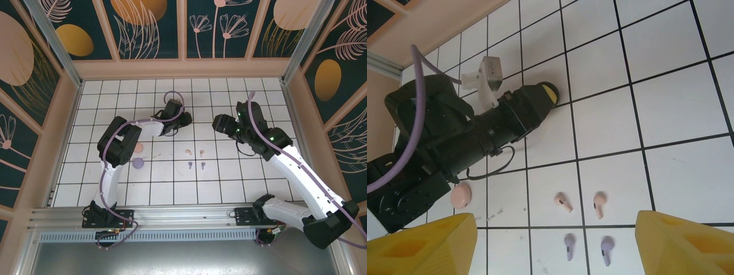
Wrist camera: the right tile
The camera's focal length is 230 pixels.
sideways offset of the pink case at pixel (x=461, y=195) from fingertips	left by 7.2 inches
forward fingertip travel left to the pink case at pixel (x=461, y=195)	11.5 inches
